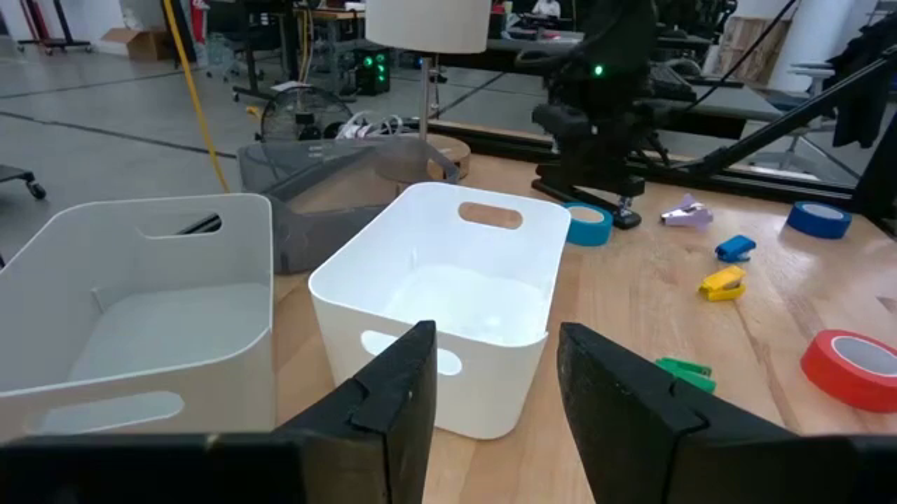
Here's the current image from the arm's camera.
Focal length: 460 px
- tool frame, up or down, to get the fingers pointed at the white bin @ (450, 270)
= down
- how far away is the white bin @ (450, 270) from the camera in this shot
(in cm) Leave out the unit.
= 42.4
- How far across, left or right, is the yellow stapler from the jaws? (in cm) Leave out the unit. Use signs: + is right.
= 23.3
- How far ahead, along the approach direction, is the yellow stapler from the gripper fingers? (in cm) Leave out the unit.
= 28.0
